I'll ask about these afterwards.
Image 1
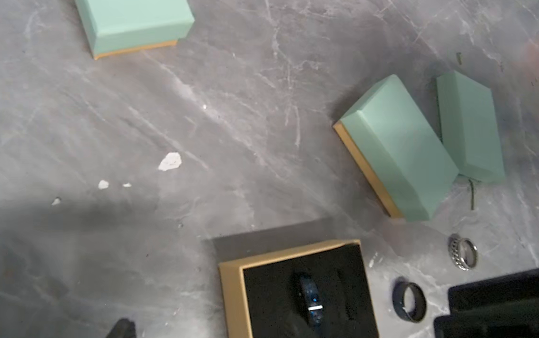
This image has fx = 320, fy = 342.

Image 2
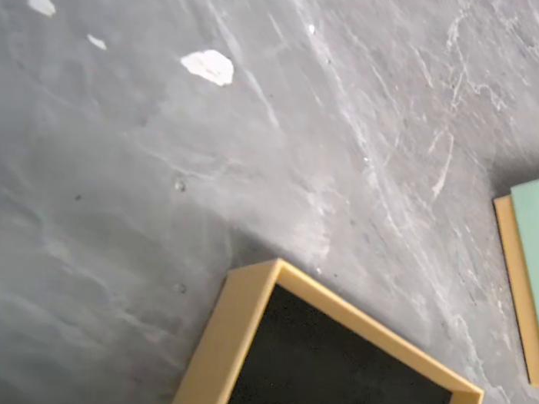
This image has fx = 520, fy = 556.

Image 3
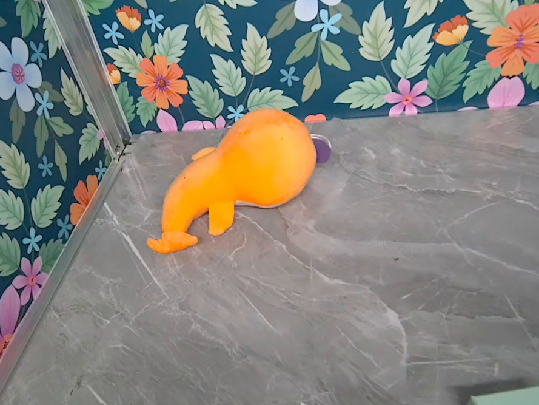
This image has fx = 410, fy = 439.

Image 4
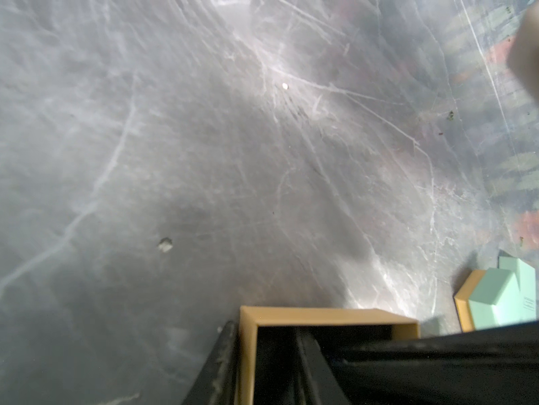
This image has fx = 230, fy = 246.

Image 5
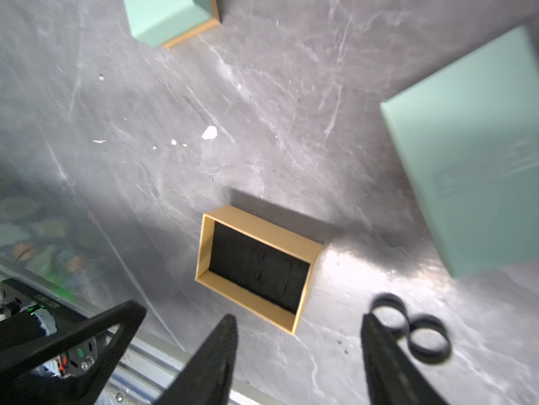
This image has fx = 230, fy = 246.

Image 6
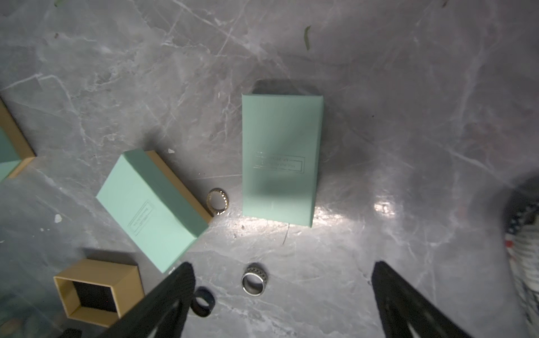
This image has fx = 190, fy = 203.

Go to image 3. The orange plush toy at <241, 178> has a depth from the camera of 47.5 cm.
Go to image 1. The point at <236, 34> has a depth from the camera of 20.4 cm.
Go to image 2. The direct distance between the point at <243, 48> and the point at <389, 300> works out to 8.1 cm.
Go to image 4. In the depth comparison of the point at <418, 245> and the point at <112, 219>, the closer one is the point at <112, 219>.
